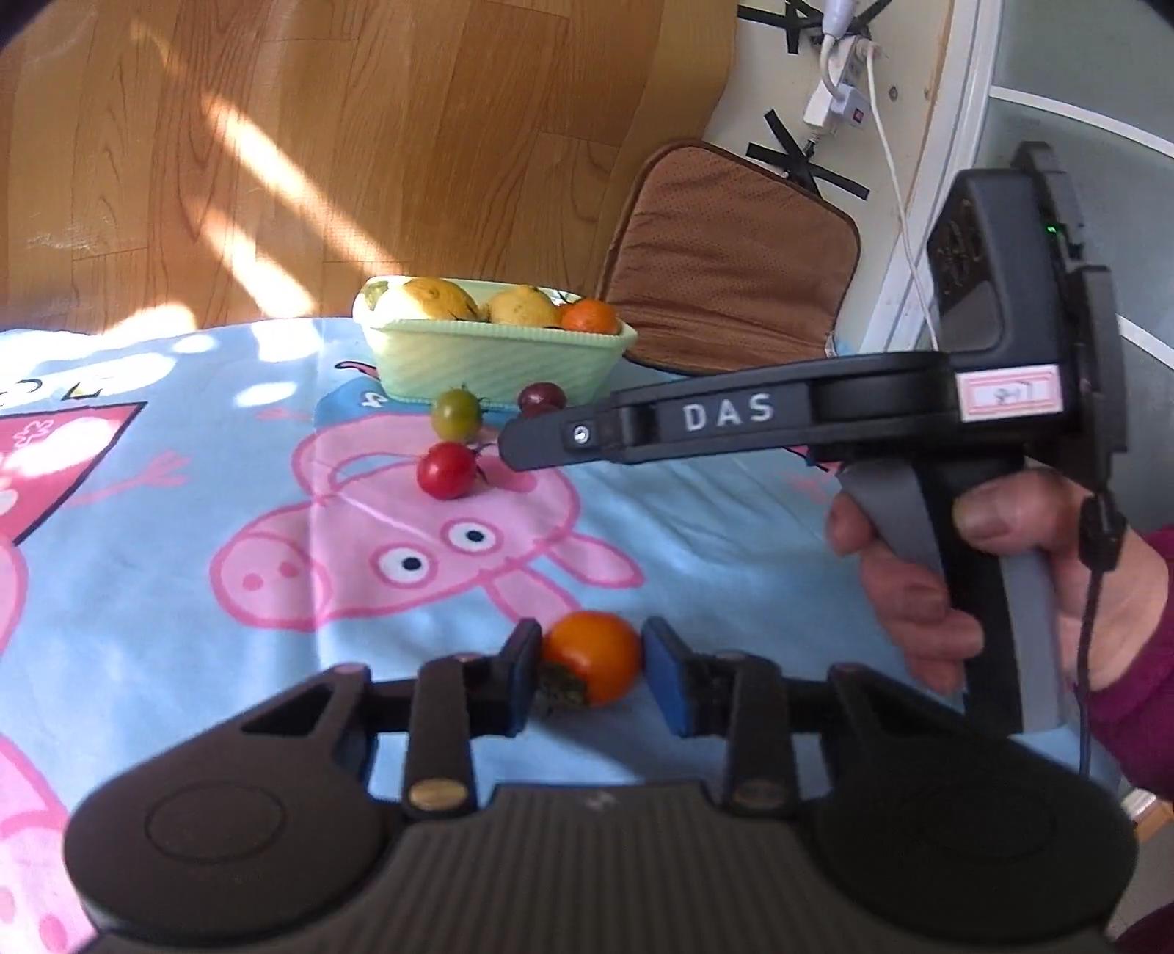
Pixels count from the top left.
Would a robot that picked up the green tomato at x=458, y=409 and carried it to the brown seat cushion at x=731, y=269 need to move it farther from the camera or closer to the camera? Answer: Farther.
Please state whether the brown seat cushion at x=731, y=269 is down or up from the red cherry tomato at x=446, y=472 in the image frame. Answer: Up.
For the brown seat cushion at x=731, y=269, the stationary target, which direction must the red cherry tomato at x=446, y=472 be moved horizontally in the image? Answer: Right.
Would a person carrying the brown seat cushion at x=731, y=269 over to the green tomato at x=458, y=409 have to move it toward the right or the left side of the photo? Answer: Left.
